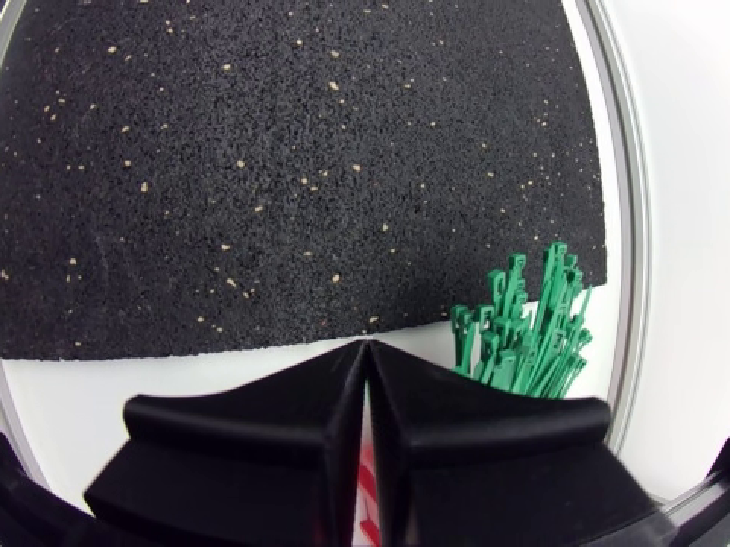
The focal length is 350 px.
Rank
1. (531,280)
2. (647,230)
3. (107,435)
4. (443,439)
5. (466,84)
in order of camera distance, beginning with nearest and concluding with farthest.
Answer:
(443,439) → (107,435) → (466,84) → (531,280) → (647,230)

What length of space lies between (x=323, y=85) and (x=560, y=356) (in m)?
0.23

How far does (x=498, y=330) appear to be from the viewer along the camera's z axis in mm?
160

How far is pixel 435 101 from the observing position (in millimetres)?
234

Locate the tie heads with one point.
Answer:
(530,328)

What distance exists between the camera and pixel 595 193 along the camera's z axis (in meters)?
0.33

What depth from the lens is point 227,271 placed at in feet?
0.62

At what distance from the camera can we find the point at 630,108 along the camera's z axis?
0.34m

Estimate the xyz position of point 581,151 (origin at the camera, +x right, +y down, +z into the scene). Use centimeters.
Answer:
(24.1, -13.4, 31.2)

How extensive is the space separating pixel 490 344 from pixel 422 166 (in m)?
0.14

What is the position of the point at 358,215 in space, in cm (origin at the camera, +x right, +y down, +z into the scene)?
(-0.4, -3.7, 21.8)

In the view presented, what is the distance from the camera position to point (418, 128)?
9.05 inches

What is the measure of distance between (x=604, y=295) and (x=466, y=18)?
1.197 feet

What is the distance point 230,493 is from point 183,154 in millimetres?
192

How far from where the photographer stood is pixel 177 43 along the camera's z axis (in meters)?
0.16

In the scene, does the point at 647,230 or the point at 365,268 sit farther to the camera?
the point at 647,230

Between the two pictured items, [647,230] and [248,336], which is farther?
[647,230]

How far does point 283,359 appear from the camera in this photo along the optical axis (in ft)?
0.71
